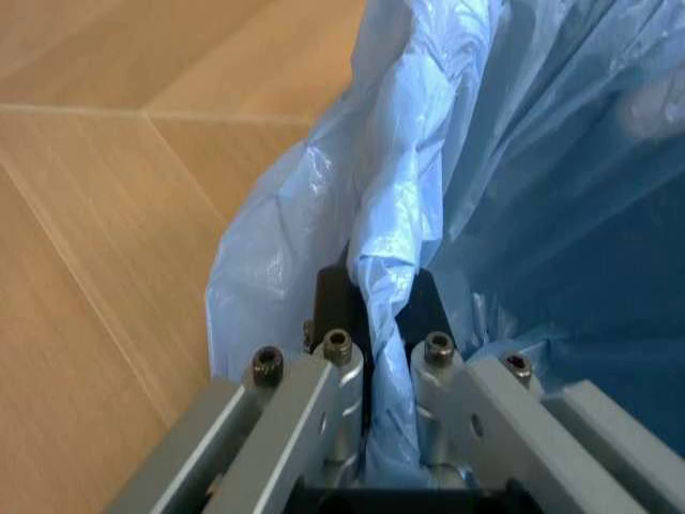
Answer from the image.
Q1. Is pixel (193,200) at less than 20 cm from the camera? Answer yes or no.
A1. No

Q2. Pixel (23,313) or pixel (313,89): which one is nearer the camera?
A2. pixel (23,313)

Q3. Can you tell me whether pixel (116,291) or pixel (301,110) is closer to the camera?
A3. pixel (116,291)

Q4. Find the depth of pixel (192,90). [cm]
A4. 41.6

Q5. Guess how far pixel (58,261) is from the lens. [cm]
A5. 33.6

